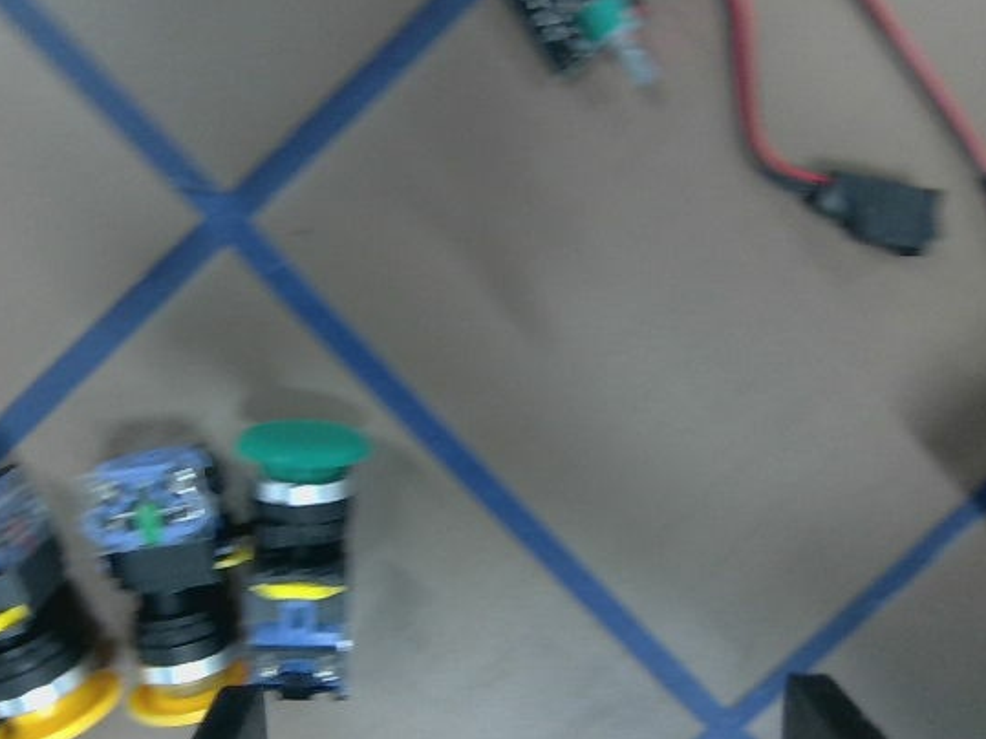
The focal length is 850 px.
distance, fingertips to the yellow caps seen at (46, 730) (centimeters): 16
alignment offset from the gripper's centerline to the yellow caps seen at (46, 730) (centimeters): left 13, down 5
